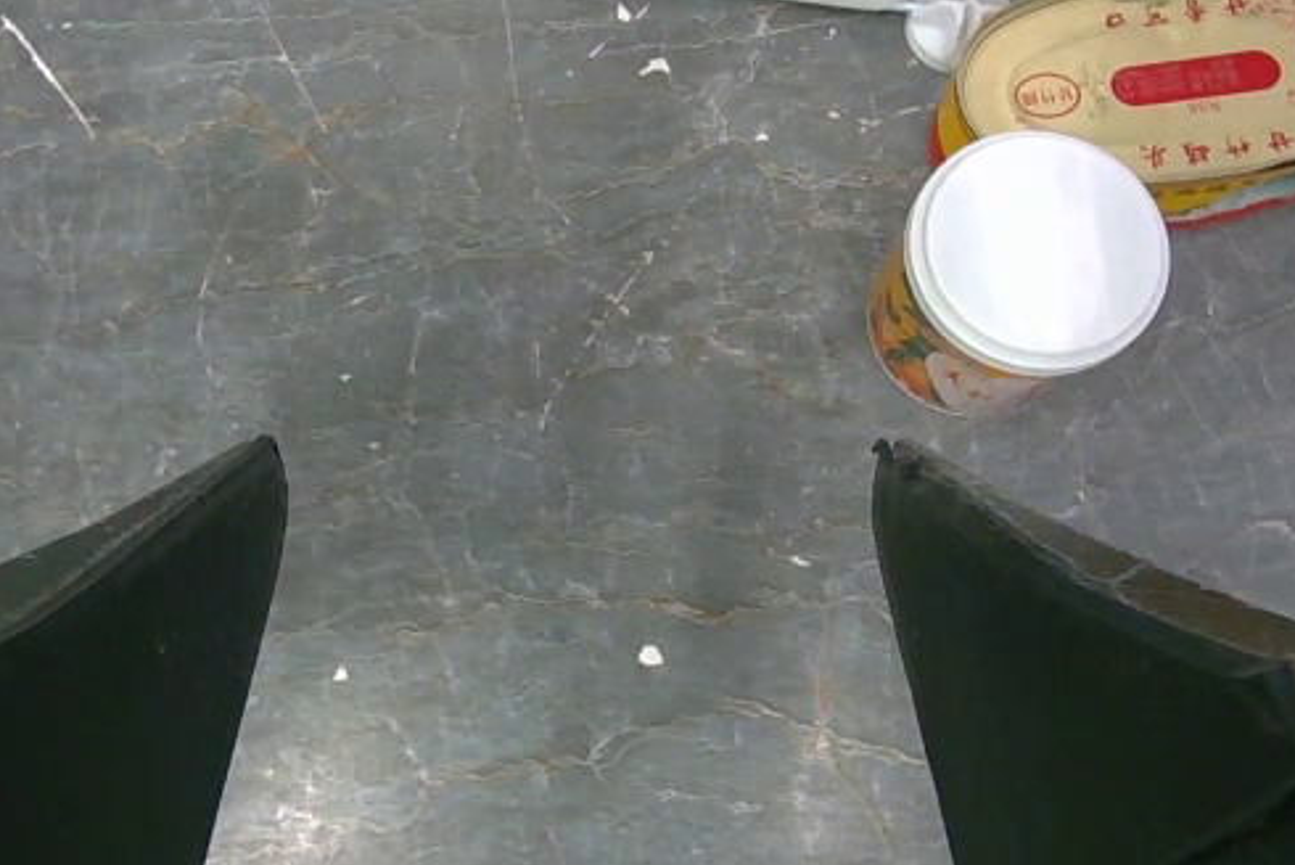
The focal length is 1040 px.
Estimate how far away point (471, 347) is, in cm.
34.9
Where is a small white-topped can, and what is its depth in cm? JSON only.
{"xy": [1024, 276], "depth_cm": 26.5}
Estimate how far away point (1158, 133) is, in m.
0.307
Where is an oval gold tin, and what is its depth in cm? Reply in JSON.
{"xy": [1235, 78], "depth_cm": 31.0}
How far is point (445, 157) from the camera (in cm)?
36.7
